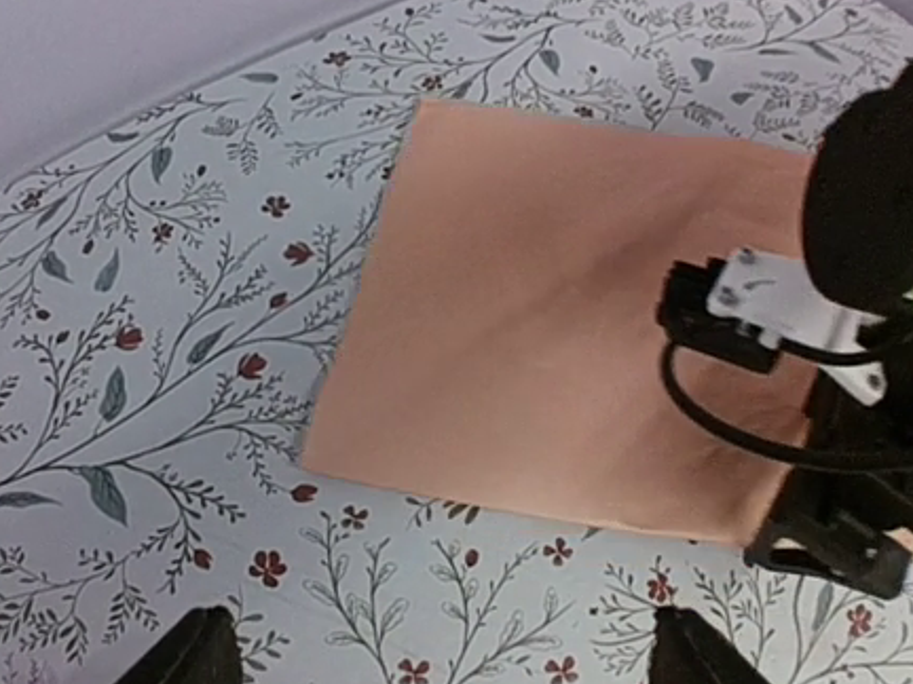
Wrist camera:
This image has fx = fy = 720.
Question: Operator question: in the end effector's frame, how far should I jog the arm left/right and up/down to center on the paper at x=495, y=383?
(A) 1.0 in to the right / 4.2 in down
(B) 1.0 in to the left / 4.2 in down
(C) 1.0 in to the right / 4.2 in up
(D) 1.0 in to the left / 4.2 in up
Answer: A

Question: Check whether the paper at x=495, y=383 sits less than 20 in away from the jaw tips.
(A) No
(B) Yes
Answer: B

